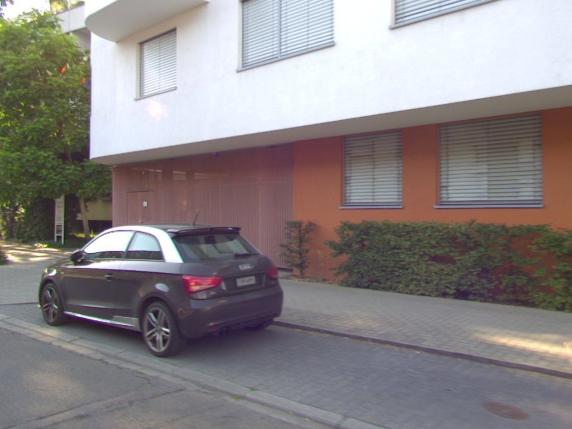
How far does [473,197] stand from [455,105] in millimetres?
1980

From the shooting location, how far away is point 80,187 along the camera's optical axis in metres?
19.8

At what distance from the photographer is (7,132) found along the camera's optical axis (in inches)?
763

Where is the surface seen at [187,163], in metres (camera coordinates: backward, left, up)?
(-14.80, 2.86, 1.46)

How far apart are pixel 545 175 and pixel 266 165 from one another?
660 cm

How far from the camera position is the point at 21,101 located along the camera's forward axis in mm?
18719

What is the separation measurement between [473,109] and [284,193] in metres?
5.21

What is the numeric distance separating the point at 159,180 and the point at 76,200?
341 inches

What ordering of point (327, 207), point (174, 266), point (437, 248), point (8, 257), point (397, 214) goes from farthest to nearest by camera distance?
point (8, 257)
point (327, 207)
point (397, 214)
point (437, 248)
point (174, 266)

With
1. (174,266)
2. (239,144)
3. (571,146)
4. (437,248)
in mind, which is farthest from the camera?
(239,144)

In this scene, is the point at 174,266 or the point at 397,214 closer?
the point at 174,266

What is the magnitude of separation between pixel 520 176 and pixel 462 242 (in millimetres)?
1541

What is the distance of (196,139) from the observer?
12.0 m

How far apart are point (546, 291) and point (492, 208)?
5.28 ft

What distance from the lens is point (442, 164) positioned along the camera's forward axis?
9456 millimetres

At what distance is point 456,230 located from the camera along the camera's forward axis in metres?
8.38

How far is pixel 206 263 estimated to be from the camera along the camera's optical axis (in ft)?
18.3

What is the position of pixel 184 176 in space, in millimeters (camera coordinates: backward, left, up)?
(-14918, 2980, 1079)

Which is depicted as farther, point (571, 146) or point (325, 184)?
point (325, 184)

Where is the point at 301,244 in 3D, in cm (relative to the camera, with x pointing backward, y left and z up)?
(-1139, -38, -66)

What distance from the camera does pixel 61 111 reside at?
18.7 m

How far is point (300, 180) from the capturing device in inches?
462

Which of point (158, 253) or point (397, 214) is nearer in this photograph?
point (158, 253)
